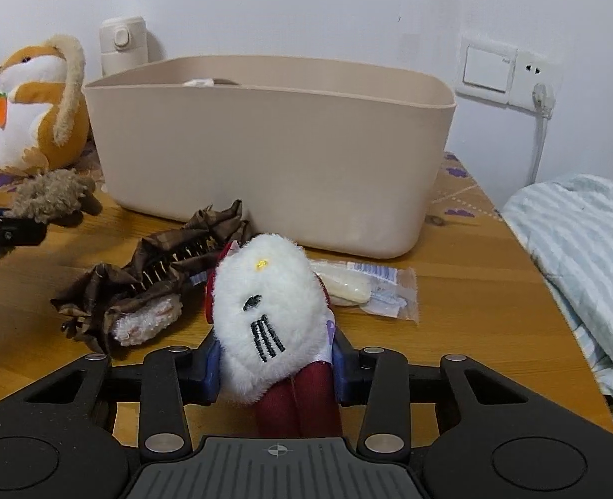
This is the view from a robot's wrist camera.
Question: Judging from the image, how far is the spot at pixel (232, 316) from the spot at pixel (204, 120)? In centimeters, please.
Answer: 15.6 cm

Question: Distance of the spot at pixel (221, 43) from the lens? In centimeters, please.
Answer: 44.2 cm

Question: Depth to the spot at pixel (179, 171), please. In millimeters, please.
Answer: 259 mm

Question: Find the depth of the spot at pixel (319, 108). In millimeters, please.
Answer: 203 mm

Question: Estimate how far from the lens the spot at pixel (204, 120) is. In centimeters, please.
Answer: 22.5 cm

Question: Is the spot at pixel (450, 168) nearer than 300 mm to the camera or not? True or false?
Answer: false

